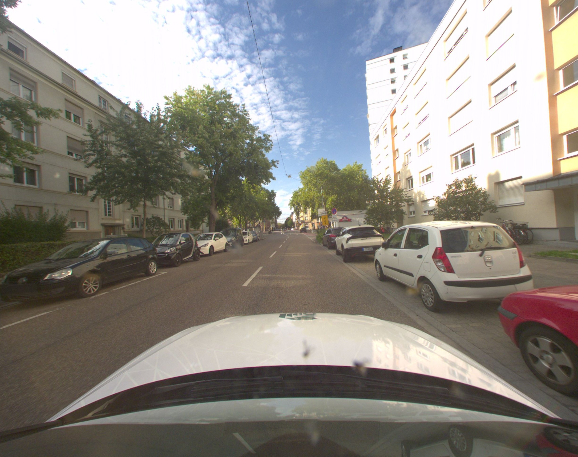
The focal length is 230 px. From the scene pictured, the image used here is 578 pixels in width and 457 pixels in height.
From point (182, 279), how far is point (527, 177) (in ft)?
51.3

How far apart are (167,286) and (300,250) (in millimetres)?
10312

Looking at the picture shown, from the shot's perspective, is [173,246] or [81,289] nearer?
[81,289]

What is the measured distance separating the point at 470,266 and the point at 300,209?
6245 cm

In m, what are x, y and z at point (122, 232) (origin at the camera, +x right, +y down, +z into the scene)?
(-17.65, 0.41, 24.69)

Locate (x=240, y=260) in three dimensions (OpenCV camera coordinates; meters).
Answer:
(-2.40, 1.56, 11.34)

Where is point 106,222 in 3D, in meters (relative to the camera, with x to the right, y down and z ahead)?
(-17.83, -0.61, 22.87)

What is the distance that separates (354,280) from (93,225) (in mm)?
24561

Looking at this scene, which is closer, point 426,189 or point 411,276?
point 411,276

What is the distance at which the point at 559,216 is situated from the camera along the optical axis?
9447 millimetres

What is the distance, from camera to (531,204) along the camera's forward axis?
34.4 feet

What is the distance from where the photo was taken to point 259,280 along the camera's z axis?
687 cm

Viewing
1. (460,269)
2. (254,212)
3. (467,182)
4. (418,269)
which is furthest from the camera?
(254,212)

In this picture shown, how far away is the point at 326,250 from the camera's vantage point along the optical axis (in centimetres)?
1597

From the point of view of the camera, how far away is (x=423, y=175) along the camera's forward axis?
822 inches

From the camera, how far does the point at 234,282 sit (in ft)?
21.8

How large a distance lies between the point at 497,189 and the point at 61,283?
18.6 meters

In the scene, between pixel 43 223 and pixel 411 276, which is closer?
pixel 411 276

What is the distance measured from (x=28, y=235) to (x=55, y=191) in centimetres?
787

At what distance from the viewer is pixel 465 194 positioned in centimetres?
1335

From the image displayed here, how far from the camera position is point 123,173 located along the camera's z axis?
46.7ft

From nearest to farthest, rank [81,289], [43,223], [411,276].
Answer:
[411,276]
[81,289]
[43,223]

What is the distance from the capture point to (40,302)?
5.48m
